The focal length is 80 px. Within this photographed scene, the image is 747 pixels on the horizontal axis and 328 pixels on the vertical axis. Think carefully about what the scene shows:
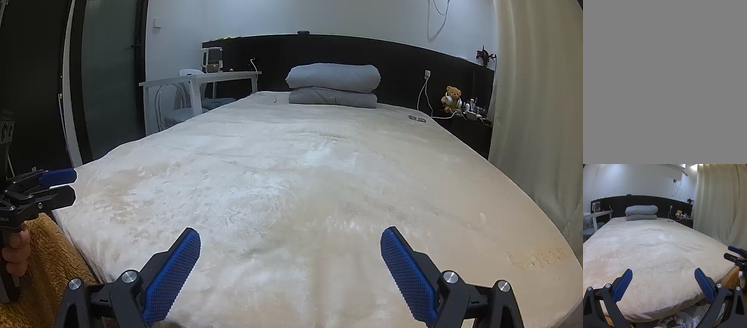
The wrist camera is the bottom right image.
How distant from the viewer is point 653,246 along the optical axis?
18.94 inches

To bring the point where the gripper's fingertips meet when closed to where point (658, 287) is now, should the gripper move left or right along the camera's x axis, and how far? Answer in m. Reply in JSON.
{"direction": "left", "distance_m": 0.023}

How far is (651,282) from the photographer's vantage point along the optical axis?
0.861 feet

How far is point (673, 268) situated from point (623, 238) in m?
0.426

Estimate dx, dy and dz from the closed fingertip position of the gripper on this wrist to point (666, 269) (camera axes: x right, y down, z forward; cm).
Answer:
(1.0, 6.3, 20.2)

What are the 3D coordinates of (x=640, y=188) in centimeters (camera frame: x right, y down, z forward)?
(-61.3, -150.2, 154.4)

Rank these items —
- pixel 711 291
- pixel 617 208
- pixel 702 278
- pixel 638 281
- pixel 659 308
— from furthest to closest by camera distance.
pixel 617 208
pixel 638 281
pixel 659 308
pixel 702 278
pixel 711 291

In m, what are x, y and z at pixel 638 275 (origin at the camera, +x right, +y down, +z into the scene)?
(-0.102, 0.115, 0.278)

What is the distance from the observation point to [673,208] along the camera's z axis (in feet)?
6.875

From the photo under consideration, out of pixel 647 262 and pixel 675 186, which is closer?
pixel 647 262

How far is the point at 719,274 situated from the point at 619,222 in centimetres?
141.6

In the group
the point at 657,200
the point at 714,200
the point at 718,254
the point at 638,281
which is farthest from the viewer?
the point at 657,200

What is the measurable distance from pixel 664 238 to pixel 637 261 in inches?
13.26

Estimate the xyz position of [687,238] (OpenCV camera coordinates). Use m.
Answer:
(0.211, -0.070, 0.721)

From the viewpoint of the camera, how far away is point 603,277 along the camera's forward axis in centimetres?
21.7

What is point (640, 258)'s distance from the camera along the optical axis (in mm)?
366

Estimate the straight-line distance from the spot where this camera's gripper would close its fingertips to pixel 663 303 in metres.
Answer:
0.163

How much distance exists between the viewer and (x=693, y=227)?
84.30 inches

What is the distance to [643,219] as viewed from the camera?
4.778ft

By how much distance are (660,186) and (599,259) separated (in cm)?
223.9

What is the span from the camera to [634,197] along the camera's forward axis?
1577 millimetres

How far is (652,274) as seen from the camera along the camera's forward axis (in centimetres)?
29.5

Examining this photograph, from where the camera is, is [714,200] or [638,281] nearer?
[638,281]

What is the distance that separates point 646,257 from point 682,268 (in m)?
0.184

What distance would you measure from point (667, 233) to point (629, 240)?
15.01 inches

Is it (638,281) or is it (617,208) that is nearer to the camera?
(638,281)

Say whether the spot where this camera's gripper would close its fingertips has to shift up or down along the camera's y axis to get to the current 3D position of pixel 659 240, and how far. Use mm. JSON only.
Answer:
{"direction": "up", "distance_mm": 78}
